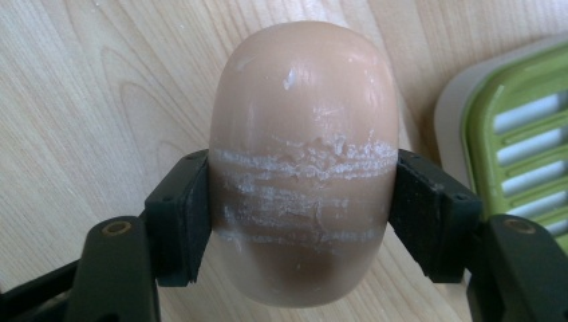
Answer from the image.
(1) Order the point at column 145, row 226 and the point at column 184, row 148 by distance to the camera: which is closest?
Solution: point at column 145, row 226
(2) Could you tell me how far apart the point at column 458, row 216 and the point at column 399, row 81 really are? Give it in cm.
Solution: 8.7
(3) Distance of the point at column 35, row 140 from the lens? Give it in cm.
Solution: 13.0
(4) Between the point at column 264, row 183 and the point at column 35, row 140, what's the distance? Give it in cm.
Solution: 12.2
(5) the point at column 264, row 183 vs the point at column 399, row 81, which is further away
Solution: point at column 399, row 81
(6) For this image, determine the depth of the point at column 458, row 216. Give it in cm.
Solution: 6.7
(7) how far the point at column 249, row 269 from the point at column 145, row 226
Give it in cm.
Solution: 3.2
